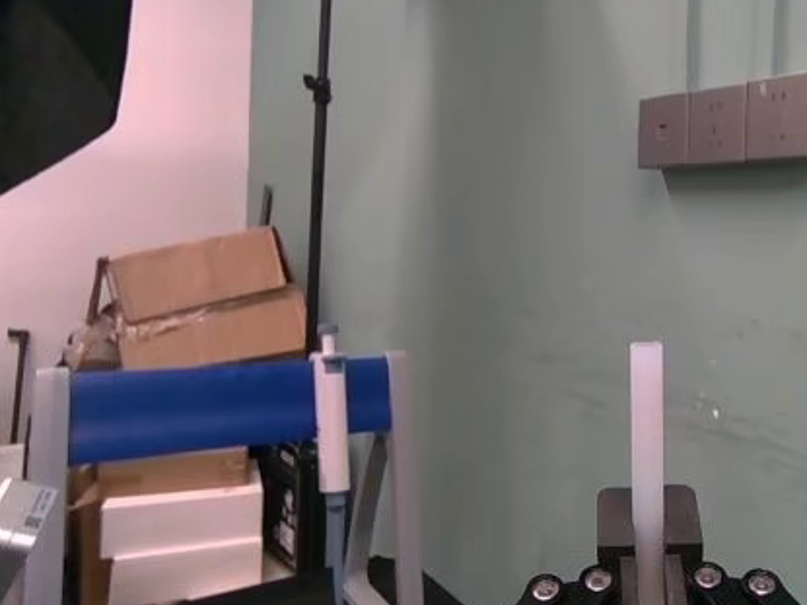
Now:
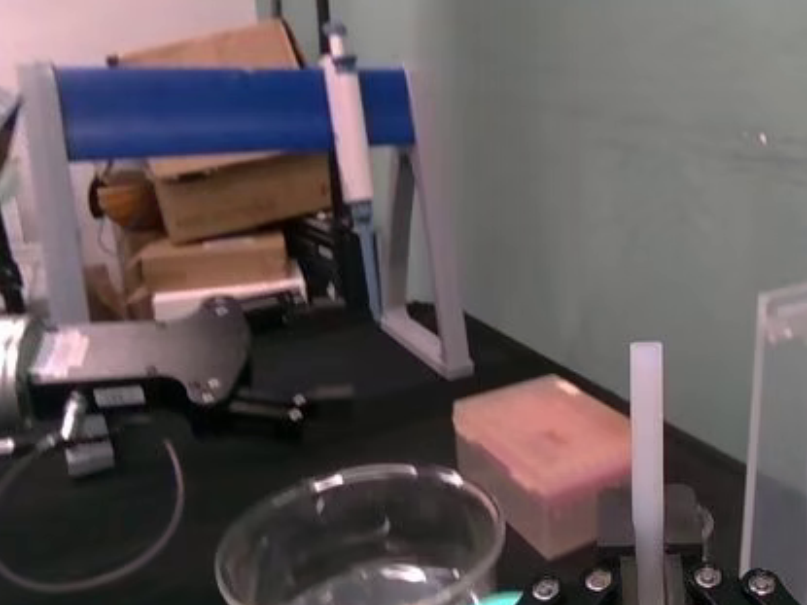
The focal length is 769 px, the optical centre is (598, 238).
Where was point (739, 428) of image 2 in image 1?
out of view
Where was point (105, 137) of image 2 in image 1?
[106, 440]
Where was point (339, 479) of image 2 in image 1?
out of view
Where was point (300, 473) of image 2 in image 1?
out of view
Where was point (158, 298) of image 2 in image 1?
[108, 503]
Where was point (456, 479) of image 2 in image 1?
out of view
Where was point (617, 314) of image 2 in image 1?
[575, 562]
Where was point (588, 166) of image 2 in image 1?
[553, 411]
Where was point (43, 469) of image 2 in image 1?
out of view
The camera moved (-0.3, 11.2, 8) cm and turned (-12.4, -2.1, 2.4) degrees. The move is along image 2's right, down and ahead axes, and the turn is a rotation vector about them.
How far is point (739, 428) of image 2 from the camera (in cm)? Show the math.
In image 1: out of view, so can't triangulate
Depth by eye ~ 92.1 cm
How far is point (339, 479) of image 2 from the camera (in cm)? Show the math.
In image 1: out of view, so can't triangulate
Depth by eye ~ 30.2 cm
